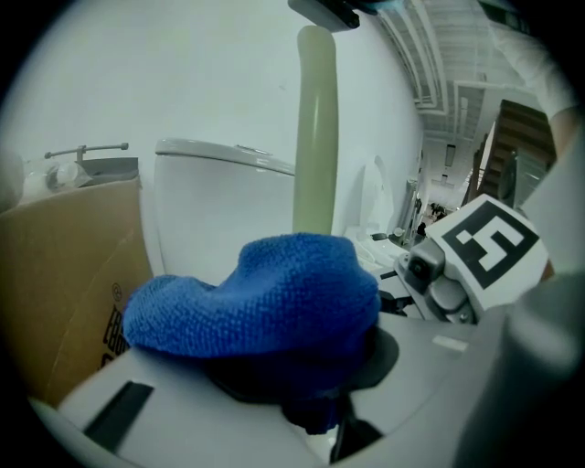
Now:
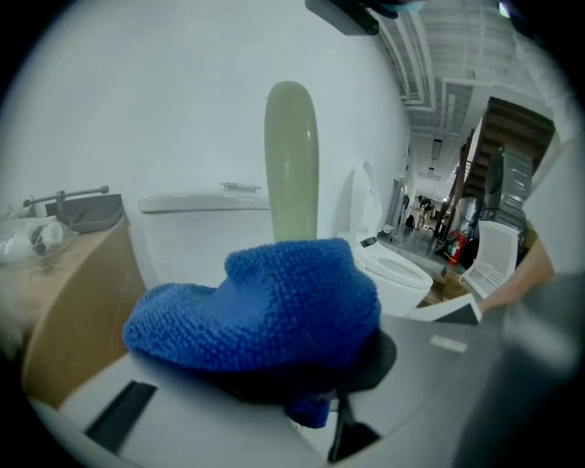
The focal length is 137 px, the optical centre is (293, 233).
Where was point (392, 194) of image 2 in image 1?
[404, 196]
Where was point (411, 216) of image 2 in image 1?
[423, 223]
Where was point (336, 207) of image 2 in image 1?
[347, 199]
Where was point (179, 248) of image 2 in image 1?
[189, 193]
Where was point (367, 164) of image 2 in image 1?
[379, 159]
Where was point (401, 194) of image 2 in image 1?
[413, 197]
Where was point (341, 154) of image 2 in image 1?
[353, 148]
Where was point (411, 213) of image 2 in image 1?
[423, 220]
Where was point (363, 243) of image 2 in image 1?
[373, 237]
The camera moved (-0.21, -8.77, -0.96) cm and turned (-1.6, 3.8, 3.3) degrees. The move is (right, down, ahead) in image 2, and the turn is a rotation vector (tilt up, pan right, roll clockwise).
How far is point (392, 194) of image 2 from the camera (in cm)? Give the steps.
Match in image 1: (404, 196)
Lens distortion: too large to triangulate
Depth ≈ 200.3 cm
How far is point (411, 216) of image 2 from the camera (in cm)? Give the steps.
Match in image 1: (423, 223)
Lens distortion: too large to triangulate
Depth ≈ 511.5 cm
